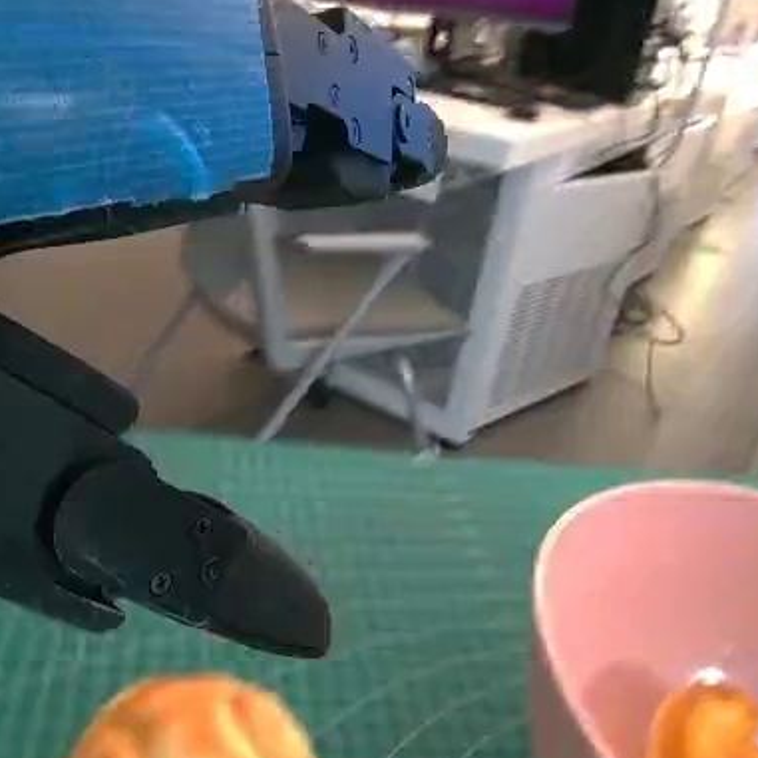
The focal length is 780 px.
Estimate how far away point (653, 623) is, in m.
0.288
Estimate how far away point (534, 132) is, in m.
1.250
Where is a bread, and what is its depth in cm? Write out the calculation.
Location: (191, 733)
Opposite edges: (86, 730), (303, 730)
Span in the image = 303 - 86 = 217 px
Real span ≈ 6.8 cm
Distance from the camera = focal length * real span / span in the image = 780 * 6.8 / 217 = 24.4 cm
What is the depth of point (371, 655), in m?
0.319
